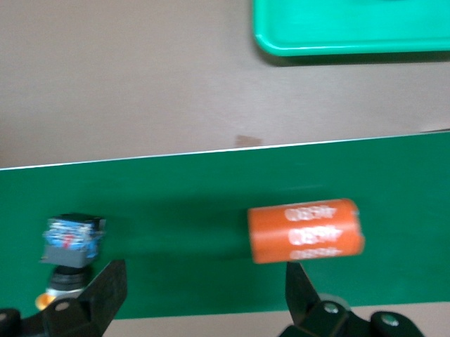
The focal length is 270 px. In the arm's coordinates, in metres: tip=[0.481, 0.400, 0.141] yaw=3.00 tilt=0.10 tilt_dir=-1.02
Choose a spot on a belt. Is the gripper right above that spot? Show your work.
Belt: at (176, 203)
Going straight down, the gripper lands at: (219, 233)
Offset right in the picture ≈ -0.038 m
Offset up in the picture ≈ 0.027 m
Picture right, in the arm's axes = (cos(yaw), sin(yaw)) = (cos(3.00), sin(3.00)) = (-0.990, 0.141)
Picture up, in the arm's axes = (-sin(yaw), cos(yaw)) = (-0.141, -0.990)
Move = offset right × picture right + offset up × picture up = -0.038 × (-0.990, 0.141) + 0.027 × (-0.141, -0.990) = (0.034, -0.032) m
New position = tip + move = (0.481, 0.400) + (0.034, -0.032) = (0.515, 0.368) m
Distance to move = √(0.034² + (-0.032)²) = 0.047 m
Lined up (within 0.02 m)? 0.047 ≥ 0.02, so no
